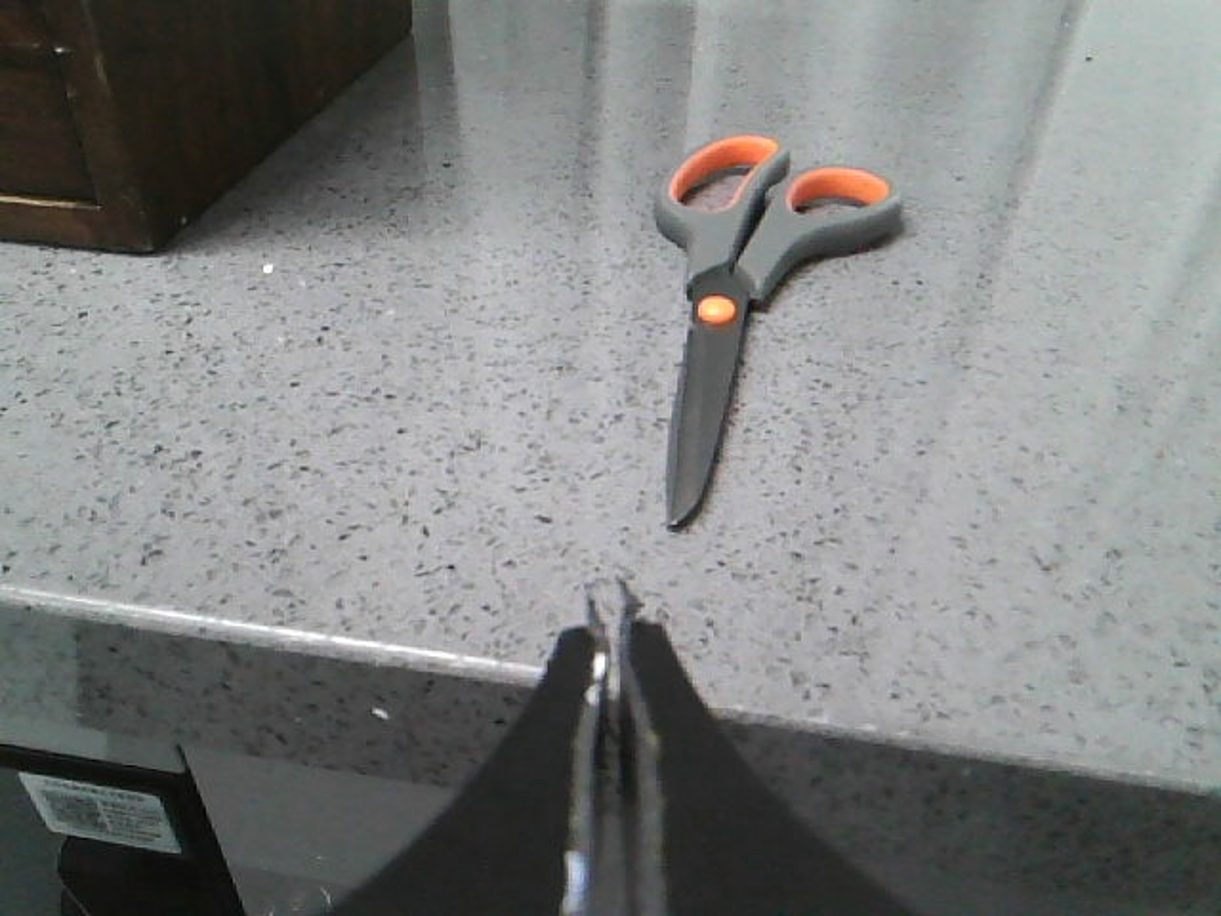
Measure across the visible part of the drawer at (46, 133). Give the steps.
Physical size ≈ 3.7 cm
Edges: (46, 69), (46, 195)
Apparent size = 195 − 69 = 126 px
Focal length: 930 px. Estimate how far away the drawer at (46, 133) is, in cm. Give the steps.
Depth = focal length × physical size / apparent size = 930 × 3.7 / 126 = 27.3 cm
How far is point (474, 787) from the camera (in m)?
0.072
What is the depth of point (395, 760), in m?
0.184
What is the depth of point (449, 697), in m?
0.172
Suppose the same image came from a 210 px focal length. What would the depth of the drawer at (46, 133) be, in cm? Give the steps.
Depth = focal length × physical size / apparent size = 210 × 3.7 / 126 = 6.2 cm
